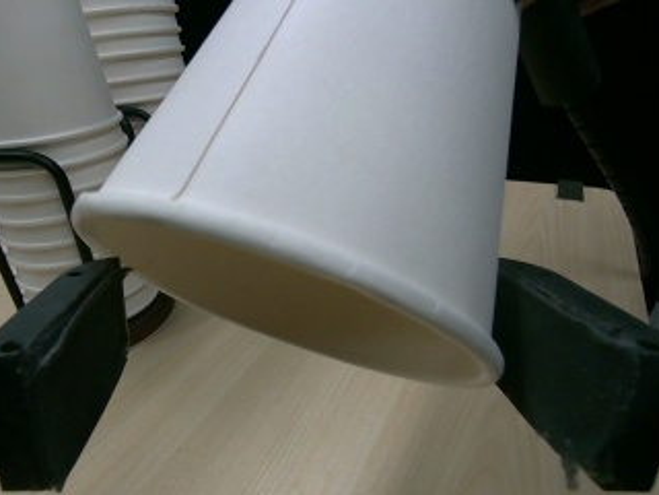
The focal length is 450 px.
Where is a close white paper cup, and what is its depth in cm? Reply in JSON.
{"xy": [309, 217], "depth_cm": 6.2}
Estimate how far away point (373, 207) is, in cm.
6.4
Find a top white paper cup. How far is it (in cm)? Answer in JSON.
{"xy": [27, 85], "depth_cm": 21.8}
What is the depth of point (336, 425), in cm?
21.6
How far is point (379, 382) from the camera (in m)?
0.24
